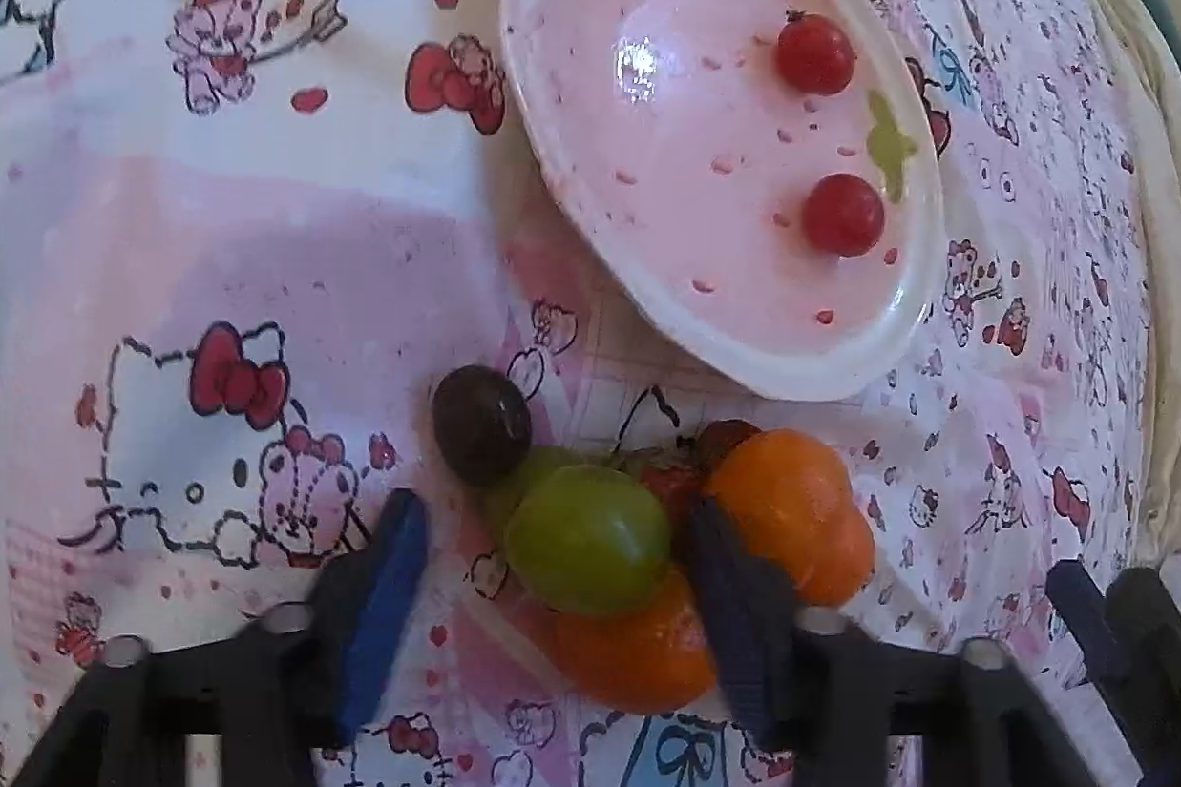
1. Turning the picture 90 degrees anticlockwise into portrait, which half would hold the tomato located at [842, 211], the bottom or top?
top
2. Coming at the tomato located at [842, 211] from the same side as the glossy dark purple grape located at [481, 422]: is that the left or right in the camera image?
left
